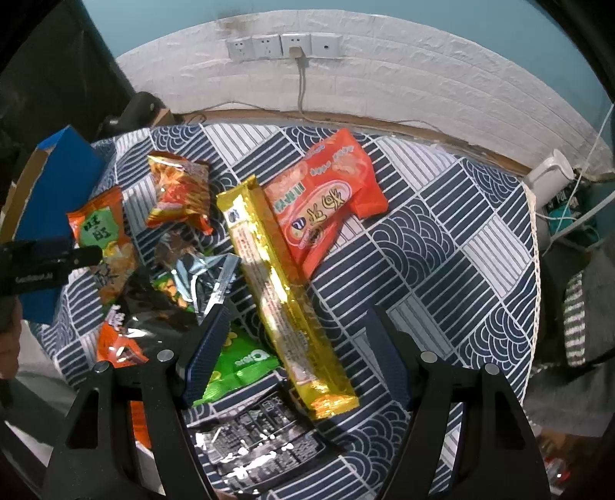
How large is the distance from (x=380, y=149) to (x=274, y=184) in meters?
0.12

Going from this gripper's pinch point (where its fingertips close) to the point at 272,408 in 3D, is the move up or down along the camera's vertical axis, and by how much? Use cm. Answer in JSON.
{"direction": "down", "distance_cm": 8.8}

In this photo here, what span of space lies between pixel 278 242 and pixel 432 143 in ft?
2.50

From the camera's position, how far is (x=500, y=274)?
0.583 feet

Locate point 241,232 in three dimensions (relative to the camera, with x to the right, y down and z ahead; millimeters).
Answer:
(-45, -13, 188)

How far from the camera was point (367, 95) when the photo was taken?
59.8 centimetres

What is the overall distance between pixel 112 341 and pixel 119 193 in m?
0.20

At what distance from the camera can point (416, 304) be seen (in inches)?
7.68

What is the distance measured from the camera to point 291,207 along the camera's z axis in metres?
0.21

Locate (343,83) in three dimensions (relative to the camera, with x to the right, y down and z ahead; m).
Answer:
(0.137, -0.495, 0.579)

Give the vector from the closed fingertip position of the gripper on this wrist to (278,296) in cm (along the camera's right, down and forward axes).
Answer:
(-1.5, -0.1, 4.3)

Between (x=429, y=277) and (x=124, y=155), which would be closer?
(x=429, y=277)

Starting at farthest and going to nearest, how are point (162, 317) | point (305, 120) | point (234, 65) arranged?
point (305, 120) > point (234, 65) > point (162, 317)

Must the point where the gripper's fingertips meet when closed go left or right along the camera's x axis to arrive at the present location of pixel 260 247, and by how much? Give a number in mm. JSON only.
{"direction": "left", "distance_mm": 30}

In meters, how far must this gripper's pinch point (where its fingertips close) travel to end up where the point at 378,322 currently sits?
0.05

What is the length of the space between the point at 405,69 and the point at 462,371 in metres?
0.72

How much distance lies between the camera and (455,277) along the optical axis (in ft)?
0.64

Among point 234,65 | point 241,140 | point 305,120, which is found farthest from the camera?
point 305,120

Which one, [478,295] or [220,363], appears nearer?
[220,363]

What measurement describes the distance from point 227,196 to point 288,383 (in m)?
0.17

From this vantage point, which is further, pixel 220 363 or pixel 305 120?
pixel 305 120

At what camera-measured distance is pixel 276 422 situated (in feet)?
0.48

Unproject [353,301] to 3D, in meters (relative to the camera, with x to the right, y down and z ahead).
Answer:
(0.049, 0.047, 0.205)

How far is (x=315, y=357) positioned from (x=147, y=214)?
0.24 meters

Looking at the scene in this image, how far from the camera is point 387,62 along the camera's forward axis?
466mm

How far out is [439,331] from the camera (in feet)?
0.60

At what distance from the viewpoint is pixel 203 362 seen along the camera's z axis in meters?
0.08
